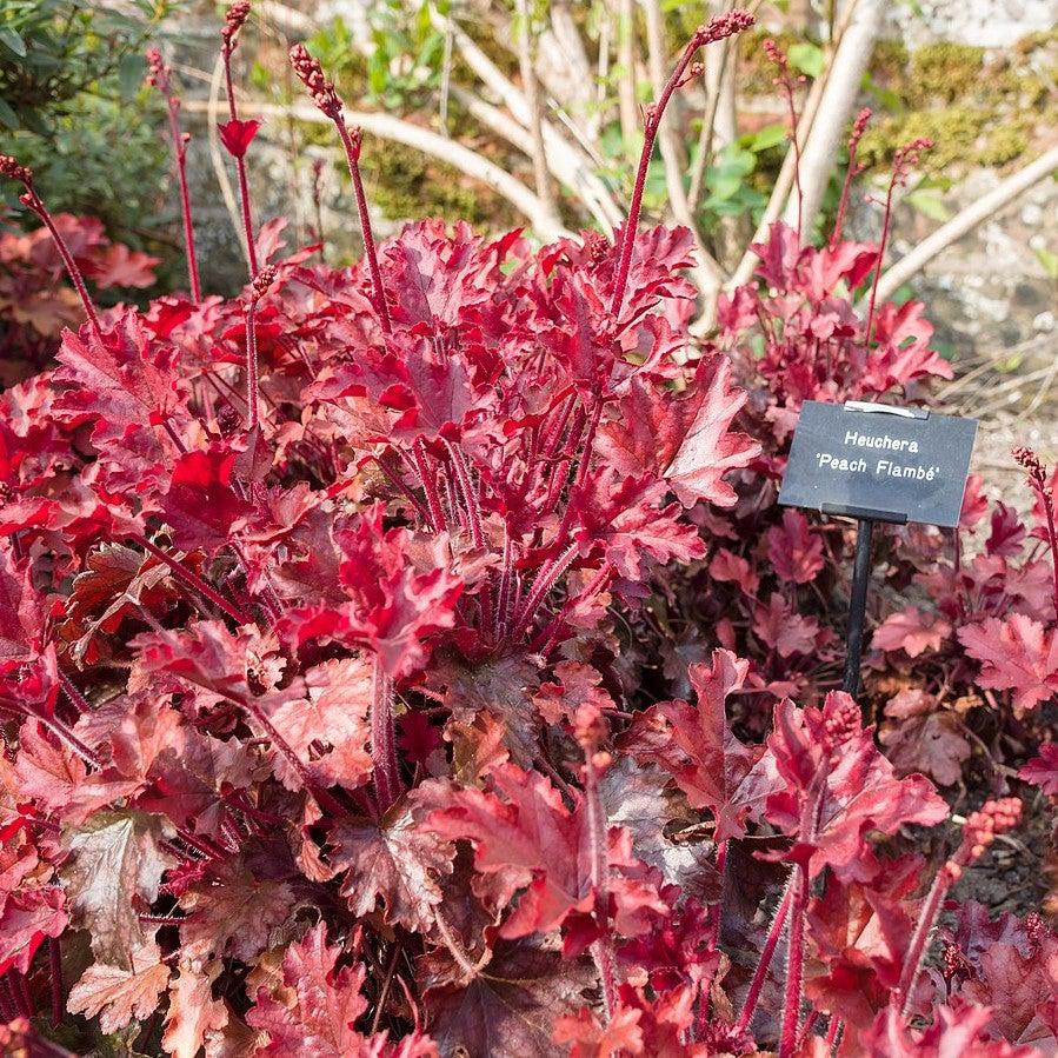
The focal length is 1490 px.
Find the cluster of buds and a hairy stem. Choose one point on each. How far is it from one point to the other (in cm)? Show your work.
Cluster of buds: at (983, 832), depth ≈ 52.9 cm
Hairy stem: at (600, 882), depth ≈ 56.8 cm
Offset in the image plane ≈ 13.6 cm
Depth offset = 56.8 - 52.9 = 3.9 cm
Distance = √(offset in the image plane² + depth offset²) = √(13.6² + 3.9²) = 14.1 cm
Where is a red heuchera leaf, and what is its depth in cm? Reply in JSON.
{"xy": [532, 849], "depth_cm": 58.4}
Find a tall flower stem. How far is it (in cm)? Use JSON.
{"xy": [652, 128], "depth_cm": 68.2}
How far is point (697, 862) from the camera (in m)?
0.692
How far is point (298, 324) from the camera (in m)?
0.949
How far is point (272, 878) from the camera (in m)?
0.689
